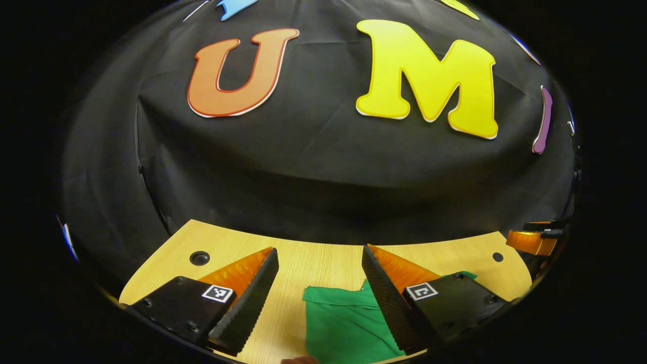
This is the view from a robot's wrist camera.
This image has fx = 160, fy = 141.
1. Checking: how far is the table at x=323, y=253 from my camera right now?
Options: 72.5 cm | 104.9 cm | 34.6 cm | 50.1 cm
34.6 cm
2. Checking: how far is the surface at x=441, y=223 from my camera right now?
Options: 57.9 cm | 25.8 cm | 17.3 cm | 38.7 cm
38.7 cm
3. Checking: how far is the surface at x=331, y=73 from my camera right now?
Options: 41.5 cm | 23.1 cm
23.1 cm
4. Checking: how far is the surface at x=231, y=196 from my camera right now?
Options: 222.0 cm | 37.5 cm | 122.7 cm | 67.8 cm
37.5 cm
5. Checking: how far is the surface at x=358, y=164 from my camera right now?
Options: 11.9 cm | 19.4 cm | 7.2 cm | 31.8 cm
31.8 cm
